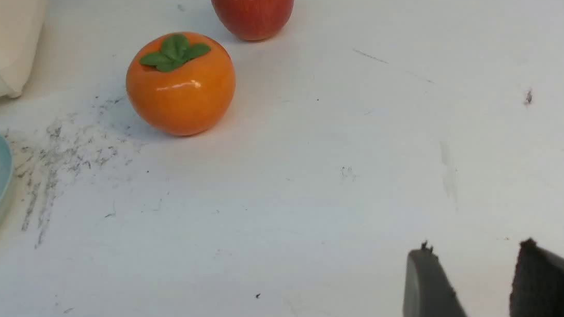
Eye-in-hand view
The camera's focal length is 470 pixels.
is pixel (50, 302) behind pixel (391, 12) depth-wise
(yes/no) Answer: no
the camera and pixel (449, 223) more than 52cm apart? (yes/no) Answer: no
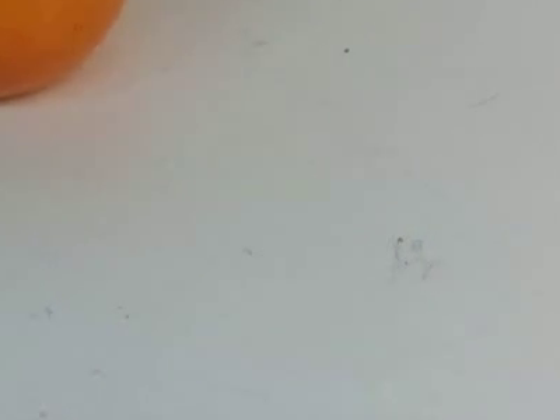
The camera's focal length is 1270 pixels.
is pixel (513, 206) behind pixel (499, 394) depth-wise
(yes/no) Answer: yes
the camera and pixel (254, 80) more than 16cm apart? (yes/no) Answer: yes
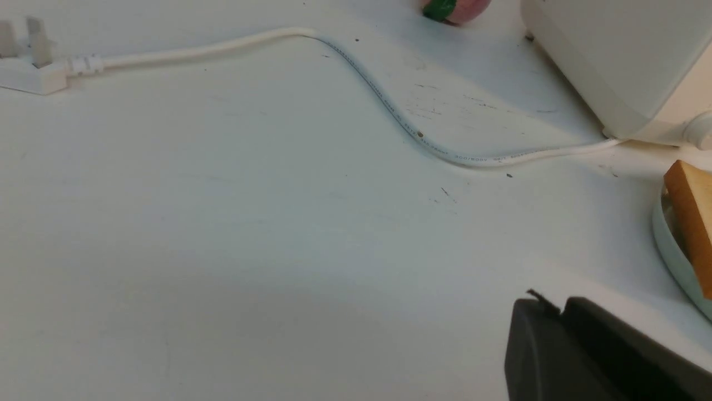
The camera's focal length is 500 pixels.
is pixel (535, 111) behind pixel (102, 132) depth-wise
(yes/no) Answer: yes
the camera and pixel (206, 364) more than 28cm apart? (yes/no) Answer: no
